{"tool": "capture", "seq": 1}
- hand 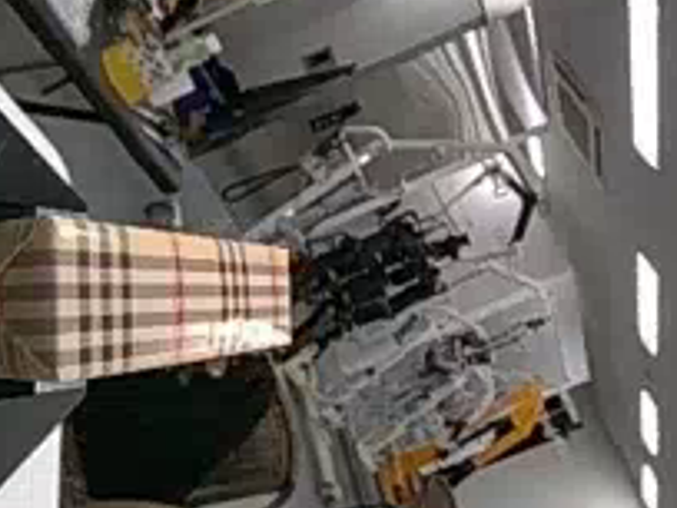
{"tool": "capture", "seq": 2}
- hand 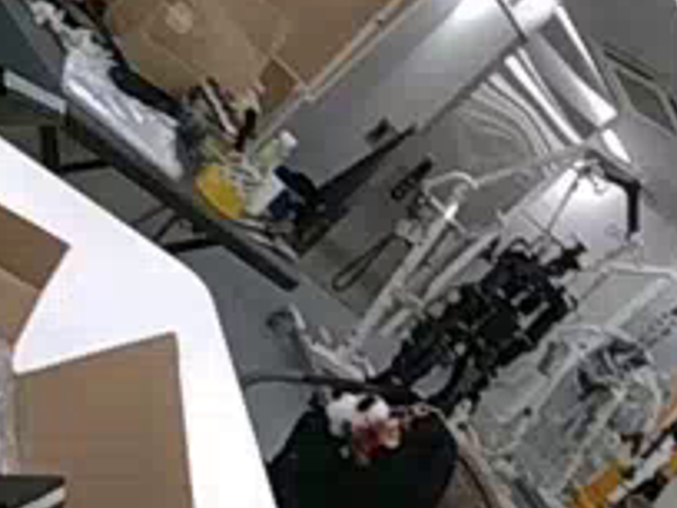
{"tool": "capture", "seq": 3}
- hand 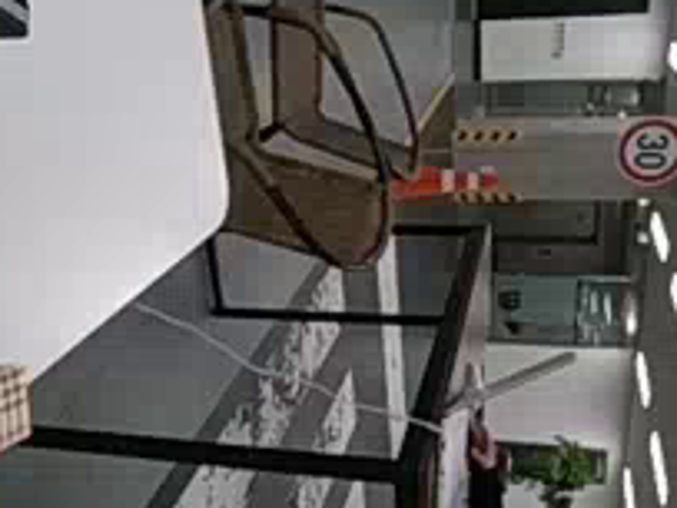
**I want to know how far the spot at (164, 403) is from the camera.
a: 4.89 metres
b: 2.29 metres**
b

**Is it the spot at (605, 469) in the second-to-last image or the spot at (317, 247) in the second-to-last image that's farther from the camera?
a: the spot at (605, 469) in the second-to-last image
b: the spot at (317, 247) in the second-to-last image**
a

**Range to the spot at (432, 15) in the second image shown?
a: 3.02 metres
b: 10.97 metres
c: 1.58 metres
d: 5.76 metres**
d

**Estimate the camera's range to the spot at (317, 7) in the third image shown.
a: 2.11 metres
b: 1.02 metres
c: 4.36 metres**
a

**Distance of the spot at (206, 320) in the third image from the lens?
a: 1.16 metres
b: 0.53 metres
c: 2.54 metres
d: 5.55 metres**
c

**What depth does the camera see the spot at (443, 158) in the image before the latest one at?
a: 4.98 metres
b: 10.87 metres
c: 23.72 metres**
a

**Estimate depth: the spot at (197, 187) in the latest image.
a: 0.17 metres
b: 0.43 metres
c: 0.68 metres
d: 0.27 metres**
c

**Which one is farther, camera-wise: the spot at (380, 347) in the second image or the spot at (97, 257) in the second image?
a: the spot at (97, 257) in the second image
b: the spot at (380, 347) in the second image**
b

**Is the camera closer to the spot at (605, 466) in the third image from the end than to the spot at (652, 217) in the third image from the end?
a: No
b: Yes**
a

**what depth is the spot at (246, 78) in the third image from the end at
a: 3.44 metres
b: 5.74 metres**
b

